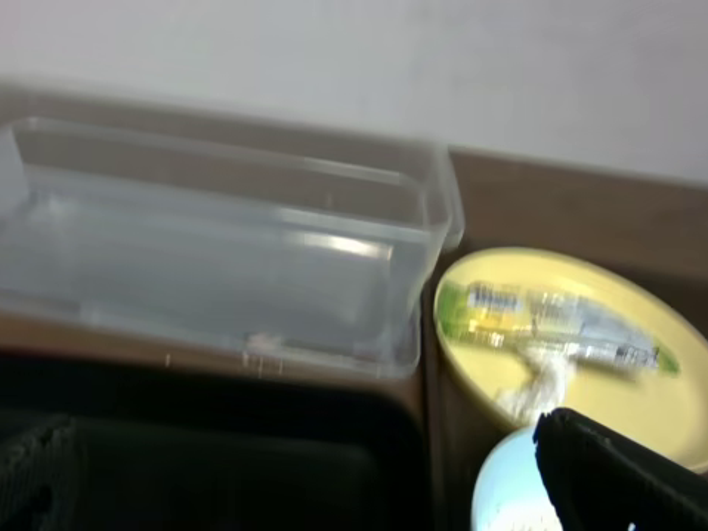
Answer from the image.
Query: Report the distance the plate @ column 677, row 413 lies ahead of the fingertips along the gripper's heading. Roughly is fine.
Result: 15 cm
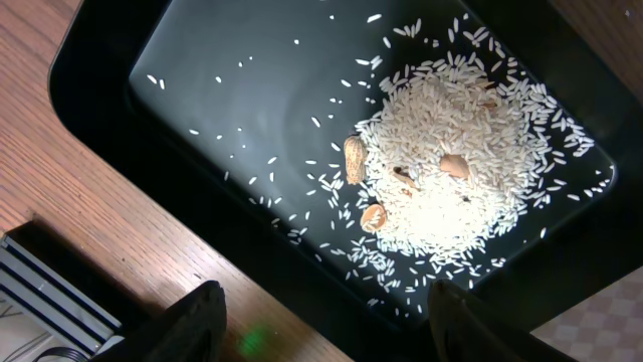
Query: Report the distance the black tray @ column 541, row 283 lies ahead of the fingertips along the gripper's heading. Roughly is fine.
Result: 7 cm
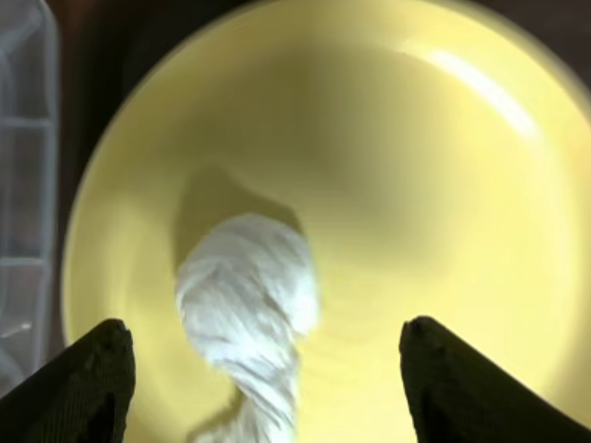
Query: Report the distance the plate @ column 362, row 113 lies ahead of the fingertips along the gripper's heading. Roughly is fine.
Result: 10 cm
